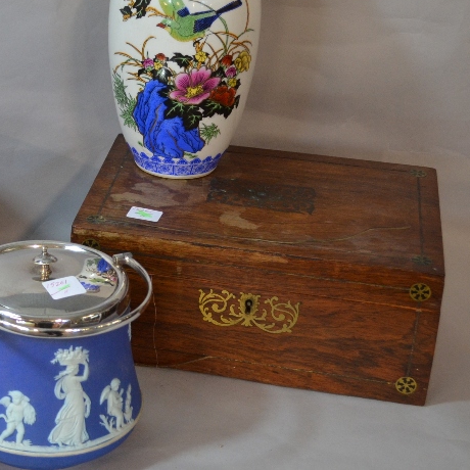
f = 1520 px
### The tall porcelain vase: more than 480mm from the lens or not?
A: Yes
B: No
A

### I want to know how far the silver plated lid at (51, 288) is from the wooden stationery box at (281, 269).
A: 316mm
B: 189mm
B

### Estimate the camera's range to the silver plated lid at (51, 288).
A: 514mm
B: 2123mm
C: 1045mm
C

### How far off is the wooden stationery box at (281, 269) from whoever took this picture?
A: 2207mm
B: 572mm
C: 1123mm
C

